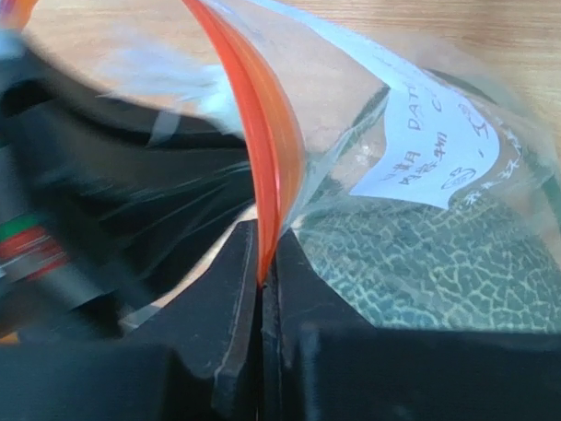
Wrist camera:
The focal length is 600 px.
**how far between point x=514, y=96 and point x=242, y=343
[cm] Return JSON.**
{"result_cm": 29.0}

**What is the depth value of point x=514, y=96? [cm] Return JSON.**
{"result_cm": 32.5}

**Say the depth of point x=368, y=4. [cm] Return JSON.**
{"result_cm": 34.4}

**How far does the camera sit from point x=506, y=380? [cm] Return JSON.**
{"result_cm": 3.4}

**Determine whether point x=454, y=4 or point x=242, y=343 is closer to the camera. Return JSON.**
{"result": "point x=242, y=343"}

